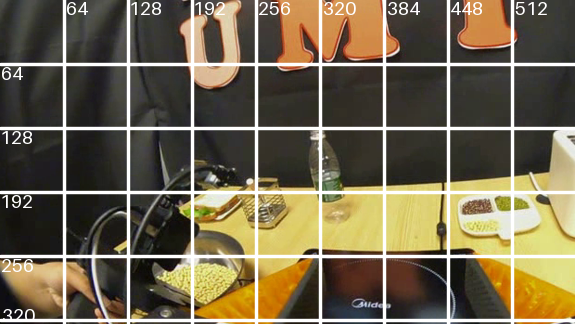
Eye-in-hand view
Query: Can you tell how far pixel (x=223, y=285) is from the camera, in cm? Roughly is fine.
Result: 45 cm
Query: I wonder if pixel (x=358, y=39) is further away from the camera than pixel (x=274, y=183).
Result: No
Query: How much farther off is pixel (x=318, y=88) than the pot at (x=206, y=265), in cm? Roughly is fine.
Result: 18 cm
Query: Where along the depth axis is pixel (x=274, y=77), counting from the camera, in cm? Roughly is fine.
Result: 74 cm
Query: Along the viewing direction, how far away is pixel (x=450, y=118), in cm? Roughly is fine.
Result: 58 cm
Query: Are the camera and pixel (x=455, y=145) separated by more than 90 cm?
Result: No
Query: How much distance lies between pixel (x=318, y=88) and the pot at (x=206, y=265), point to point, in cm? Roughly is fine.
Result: 51 cm
